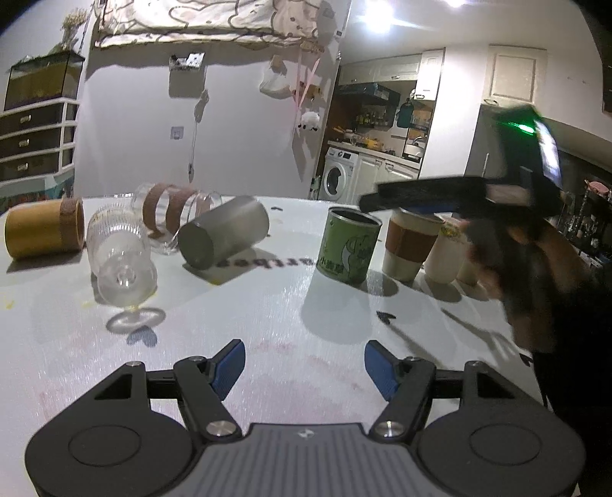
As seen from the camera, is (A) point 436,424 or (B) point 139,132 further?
(B) point 139,132

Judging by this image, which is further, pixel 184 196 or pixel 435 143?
pixel 435 143

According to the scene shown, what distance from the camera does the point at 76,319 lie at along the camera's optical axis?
0.664 ft

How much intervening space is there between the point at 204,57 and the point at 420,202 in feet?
3.89

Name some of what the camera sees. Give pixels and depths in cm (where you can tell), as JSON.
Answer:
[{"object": "stemmed glass", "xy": [118, 252]}, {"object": "white table", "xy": [267, 325], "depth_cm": 26.4}, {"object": "brown sleeve", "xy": [411, 244], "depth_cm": 37.3}, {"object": "tan cup", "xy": [46, 229]}, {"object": "green printed cup", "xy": [350, 250], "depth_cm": 35.0}, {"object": "grey metal cup", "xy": [224, 237], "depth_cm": 32.0}]

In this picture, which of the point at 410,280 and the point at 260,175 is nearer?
the point at 410,280

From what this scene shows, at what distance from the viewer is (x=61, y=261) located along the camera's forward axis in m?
0.27

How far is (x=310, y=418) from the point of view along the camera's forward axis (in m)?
0.18

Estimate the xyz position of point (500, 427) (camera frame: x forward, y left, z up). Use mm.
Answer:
(51, -48, -37)

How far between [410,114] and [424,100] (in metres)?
0.74

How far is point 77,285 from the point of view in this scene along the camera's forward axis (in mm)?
243

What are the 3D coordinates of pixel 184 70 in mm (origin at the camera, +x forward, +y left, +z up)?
(844, 487, 841)

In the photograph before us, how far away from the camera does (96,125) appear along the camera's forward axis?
80.4cm

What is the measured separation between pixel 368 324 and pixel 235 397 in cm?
16.5

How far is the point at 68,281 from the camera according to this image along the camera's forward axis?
0.24m

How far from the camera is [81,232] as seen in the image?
1.020 feet

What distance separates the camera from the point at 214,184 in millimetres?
1167

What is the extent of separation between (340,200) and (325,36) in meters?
2.10
